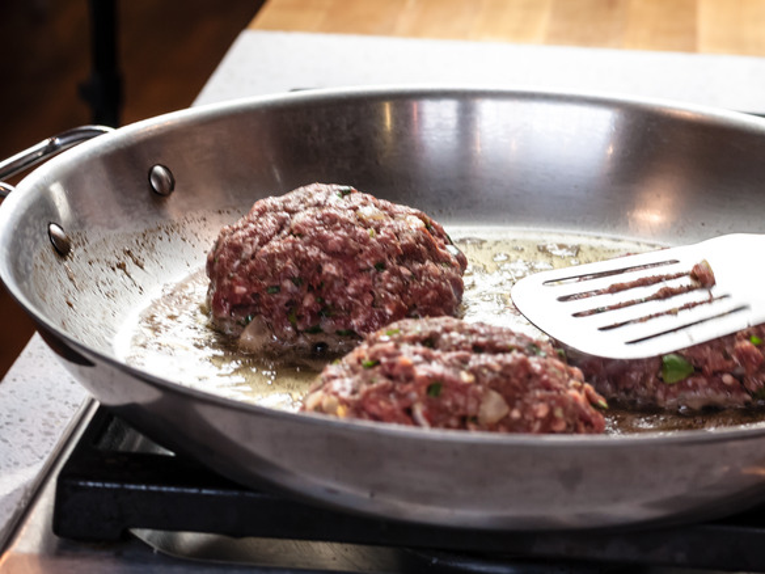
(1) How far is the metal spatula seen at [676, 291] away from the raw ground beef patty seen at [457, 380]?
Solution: approx. 12.8 cm
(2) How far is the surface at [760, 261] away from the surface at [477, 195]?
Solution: approx. 15.0 cm
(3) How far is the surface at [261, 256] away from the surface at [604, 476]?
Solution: approx. 20.7 cm
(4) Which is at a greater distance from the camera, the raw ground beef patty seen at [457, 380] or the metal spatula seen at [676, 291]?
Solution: the metal spatula
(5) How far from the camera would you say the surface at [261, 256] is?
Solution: approx. 59.9 cm
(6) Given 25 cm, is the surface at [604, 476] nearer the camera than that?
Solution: no
